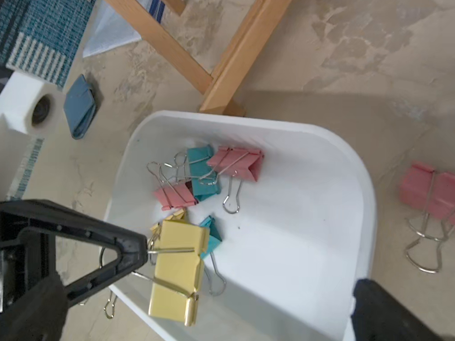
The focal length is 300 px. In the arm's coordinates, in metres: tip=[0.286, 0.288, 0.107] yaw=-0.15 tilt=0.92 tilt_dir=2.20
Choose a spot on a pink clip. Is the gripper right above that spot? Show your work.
Pink clip: at (235, 162)
Where the gripper would land: (348, 237)
Gap right in the picture ≈ -0.089 m
Gap up in the picture ≈ 0.045 m
Picture right, in the arm's axes = (cos(yaw), sin(yaw)) = (cos(-0.15), sin(-0.15)) = (0.989, -0.149)
Picture up, in the arm's axes = (-sin(yaw), cos(yaw)) = (0.149, 0.989)
Move = gap right × picture right + gap up × picture up = -0.089 × (0.989, -0.149) + 0.045 × (0.149, 0.989) = (-0.081, 0.058) m
Target = tip + move = (0.286, 0.288) + (-0.081, 0.058) = (0.205, 0.346) m
Distance to move = √((-0.081)² + 0.058²) = 0.100 m
Lined up (within 0.02 m)? 0.100 ≥ 0.02, so no
